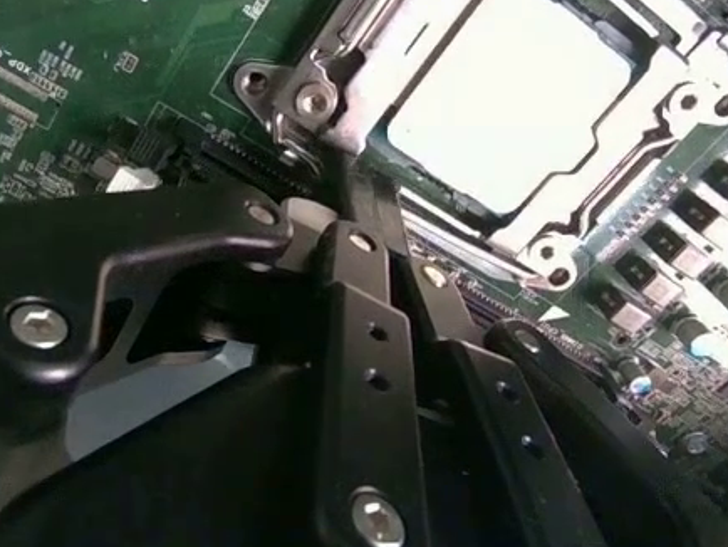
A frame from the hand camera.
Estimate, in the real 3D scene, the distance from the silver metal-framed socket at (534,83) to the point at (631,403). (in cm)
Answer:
11.4 centimeters
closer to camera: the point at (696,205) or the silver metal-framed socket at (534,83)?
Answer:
The silver metal-framed socket at (534,83)
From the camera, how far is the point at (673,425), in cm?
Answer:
22.0 centimeters
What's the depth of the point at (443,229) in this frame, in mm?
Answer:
169 millimeters
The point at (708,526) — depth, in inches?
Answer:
3.6 inches
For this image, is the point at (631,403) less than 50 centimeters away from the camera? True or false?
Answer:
True
